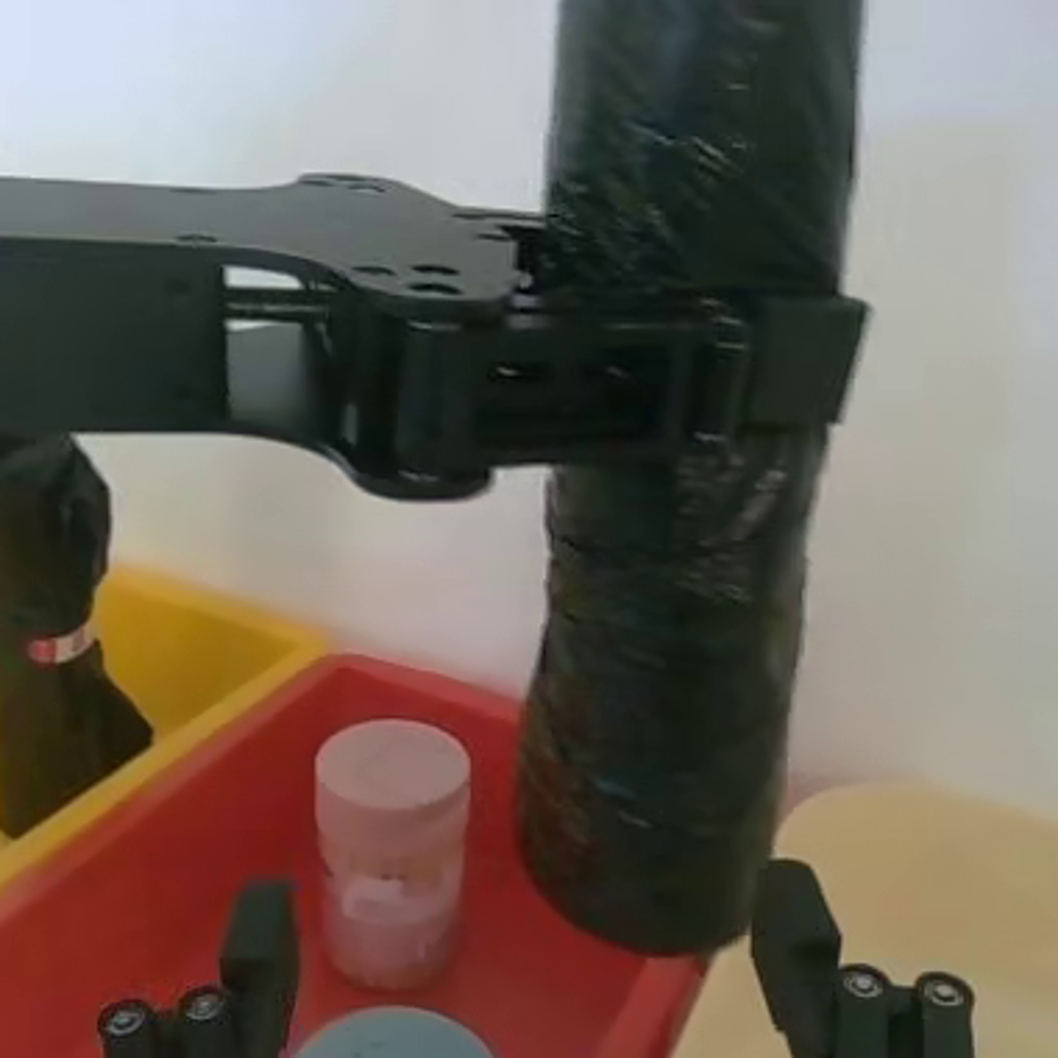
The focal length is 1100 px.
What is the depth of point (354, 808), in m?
0.33
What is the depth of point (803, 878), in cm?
17.1
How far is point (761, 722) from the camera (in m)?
0.19
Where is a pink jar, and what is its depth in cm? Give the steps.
Location: (393, 778)
Endpoints: (392, 719), (392, 987)
Apparent size = 987 - 719 = 268 px
Actual size ~ 9.0 cm
Distance from the camera = focal length * actual size / apparent size = 1100 * 9.0 / 268 = 36.9 cm
